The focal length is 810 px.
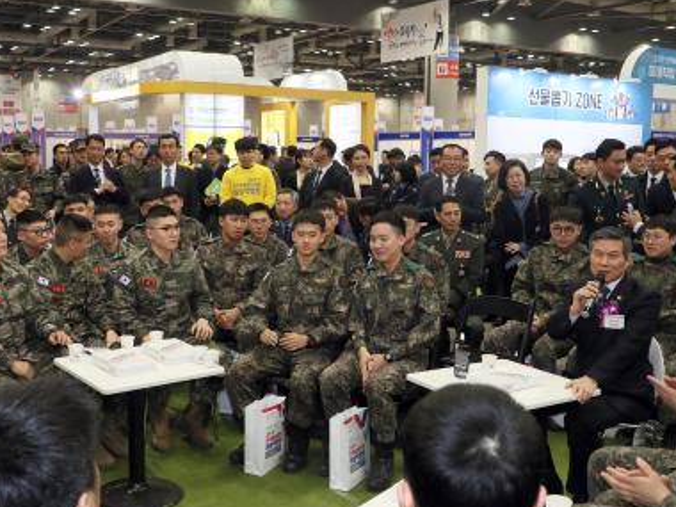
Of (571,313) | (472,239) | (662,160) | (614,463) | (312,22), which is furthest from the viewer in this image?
(312,22)

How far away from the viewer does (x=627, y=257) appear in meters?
4.32

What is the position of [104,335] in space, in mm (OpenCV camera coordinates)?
(-1481, 517, 5066)

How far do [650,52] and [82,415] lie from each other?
553 inches

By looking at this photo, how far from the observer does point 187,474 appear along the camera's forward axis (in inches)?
178

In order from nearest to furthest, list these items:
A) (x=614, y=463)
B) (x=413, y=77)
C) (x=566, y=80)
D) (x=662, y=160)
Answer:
(x=614, y=463) < (x=662, y=160) < (x=566, y=80) < (x=413, y=77)

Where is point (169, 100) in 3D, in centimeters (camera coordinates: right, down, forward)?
(-276, -250, 1331)

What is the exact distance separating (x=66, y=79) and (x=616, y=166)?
25338 mm

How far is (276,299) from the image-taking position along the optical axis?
4.87m

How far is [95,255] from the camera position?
17.5ft

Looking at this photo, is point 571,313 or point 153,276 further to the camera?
point 153,276

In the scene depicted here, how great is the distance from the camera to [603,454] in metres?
3.38

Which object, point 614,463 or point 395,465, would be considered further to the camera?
point 395,465

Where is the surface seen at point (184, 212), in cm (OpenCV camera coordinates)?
(-149, -39, 781)

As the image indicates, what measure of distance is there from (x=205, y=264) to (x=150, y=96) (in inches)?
341

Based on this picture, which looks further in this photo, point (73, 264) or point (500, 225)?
point (500, 225)

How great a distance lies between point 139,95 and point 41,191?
15.7 feet

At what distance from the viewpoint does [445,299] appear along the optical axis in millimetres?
5676

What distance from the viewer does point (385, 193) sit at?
9.47m

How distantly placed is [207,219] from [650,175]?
4.50 meters

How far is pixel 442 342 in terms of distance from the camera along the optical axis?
5.79 m

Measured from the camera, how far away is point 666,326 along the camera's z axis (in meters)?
5.04

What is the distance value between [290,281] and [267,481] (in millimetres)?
1170
